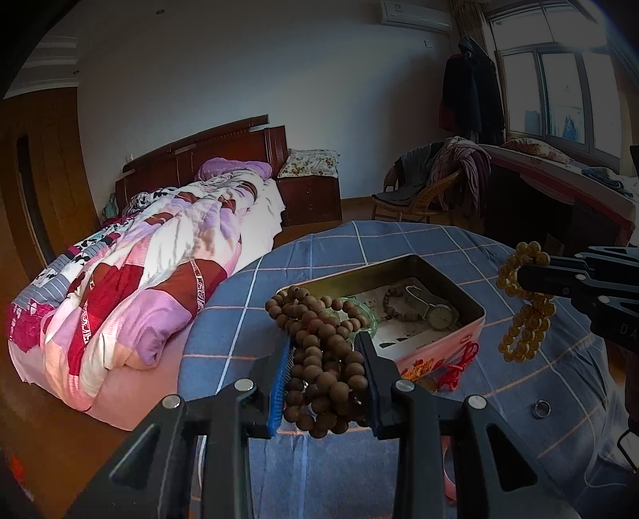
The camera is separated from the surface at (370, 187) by 2409 millimeters.
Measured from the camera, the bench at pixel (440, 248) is 408 millimeters away.
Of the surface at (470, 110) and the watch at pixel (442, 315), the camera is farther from the surface at (470, 110).
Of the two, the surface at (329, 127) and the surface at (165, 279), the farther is the surface at (329, 127).
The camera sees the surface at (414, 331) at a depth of 266 millimeters.
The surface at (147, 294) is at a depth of 461 millimeters.
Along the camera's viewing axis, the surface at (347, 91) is 1859 millimeters out.
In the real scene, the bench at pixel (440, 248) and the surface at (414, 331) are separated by 211 millimeters, point to point.
